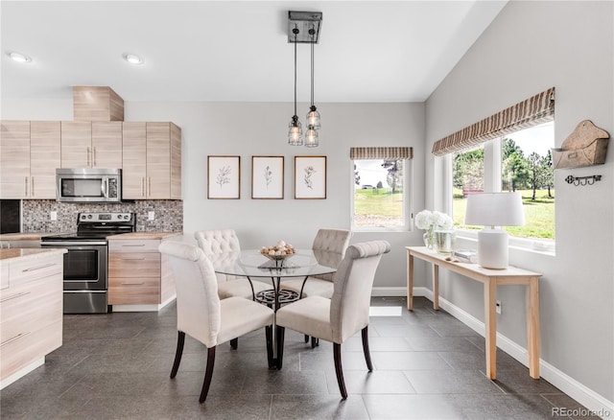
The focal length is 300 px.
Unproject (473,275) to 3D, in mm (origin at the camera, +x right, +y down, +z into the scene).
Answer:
(1279, 505, 2305)

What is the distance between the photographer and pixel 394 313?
344cm

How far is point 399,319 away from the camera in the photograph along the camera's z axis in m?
3.23

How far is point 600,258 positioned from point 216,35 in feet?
11.1

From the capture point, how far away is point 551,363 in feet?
6.81

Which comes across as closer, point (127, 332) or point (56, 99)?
point (127, 332)

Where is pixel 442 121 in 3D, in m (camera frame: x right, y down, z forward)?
(1.65, -1.08, 3.65)

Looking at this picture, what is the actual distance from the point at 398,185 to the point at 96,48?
386 cm

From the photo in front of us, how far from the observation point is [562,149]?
6.46ft

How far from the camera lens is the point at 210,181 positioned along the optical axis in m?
4.08

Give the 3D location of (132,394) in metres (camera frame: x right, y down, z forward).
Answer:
(-1.13, 1.20, 1.95)

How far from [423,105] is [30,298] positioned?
4.59 meters

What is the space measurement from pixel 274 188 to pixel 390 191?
1641 millimetres

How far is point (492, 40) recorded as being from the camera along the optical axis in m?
2.68

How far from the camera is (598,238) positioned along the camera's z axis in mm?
1754

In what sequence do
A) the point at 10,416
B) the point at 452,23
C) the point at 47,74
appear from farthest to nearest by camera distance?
the point at 47,74
the point at 452,23
the point at 10,416

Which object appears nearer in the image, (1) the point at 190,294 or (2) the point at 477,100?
(1) the point at 190,294

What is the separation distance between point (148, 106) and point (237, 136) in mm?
1262

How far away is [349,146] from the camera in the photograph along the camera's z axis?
4141 mm

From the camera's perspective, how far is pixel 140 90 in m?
3.81

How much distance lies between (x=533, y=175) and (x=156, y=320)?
3864 mm

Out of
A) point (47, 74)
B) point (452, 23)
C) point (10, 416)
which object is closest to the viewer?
point (10, 416)
